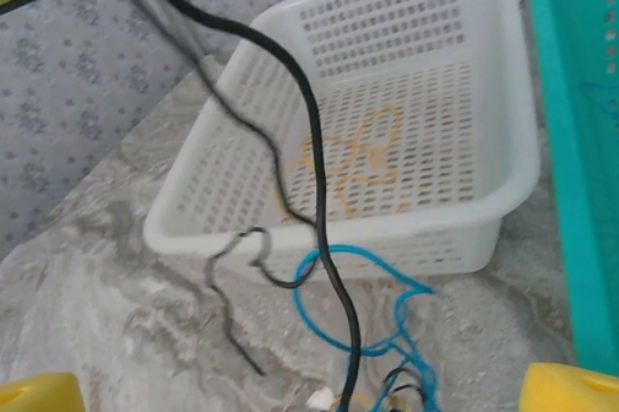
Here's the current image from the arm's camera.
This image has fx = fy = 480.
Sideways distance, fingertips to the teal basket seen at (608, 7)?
235 millimetres right

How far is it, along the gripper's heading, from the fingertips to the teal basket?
317 millimetres

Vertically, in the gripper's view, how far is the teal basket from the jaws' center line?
58 millimetres up

